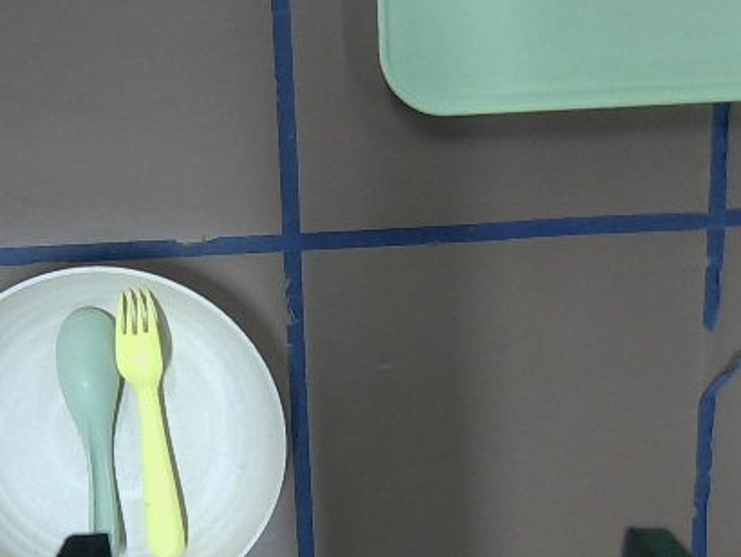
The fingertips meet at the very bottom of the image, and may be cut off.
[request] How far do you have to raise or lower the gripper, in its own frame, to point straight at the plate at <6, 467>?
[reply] down 0.095 metres
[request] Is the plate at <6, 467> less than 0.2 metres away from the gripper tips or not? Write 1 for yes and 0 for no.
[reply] 0
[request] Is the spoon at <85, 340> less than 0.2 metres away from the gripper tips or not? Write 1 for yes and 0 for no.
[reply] 0
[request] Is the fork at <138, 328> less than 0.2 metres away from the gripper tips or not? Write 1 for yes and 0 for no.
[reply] 0
